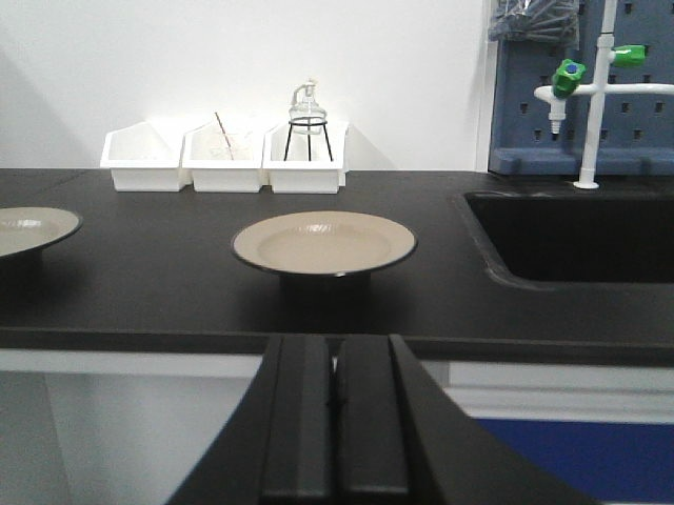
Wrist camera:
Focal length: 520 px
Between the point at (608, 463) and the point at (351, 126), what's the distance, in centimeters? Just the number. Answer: 83.2
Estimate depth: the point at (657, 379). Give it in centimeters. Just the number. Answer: 51.3
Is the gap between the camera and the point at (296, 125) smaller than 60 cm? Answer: No
